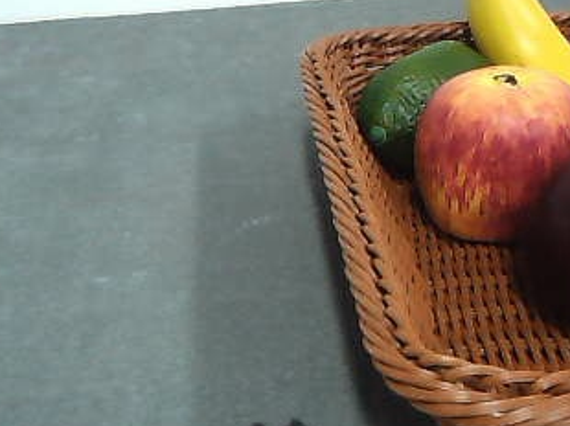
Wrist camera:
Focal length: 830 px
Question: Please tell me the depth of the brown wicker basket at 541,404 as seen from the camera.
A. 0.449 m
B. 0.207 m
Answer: B

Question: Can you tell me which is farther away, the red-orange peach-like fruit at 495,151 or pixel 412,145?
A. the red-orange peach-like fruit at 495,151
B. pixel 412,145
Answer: B

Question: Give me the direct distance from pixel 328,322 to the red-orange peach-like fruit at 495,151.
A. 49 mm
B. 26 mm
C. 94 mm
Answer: C

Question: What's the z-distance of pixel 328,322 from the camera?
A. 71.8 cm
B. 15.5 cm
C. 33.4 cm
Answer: C

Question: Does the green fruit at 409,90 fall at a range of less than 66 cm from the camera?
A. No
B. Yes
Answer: B

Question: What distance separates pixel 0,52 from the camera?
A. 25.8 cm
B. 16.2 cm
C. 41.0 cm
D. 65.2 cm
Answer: D

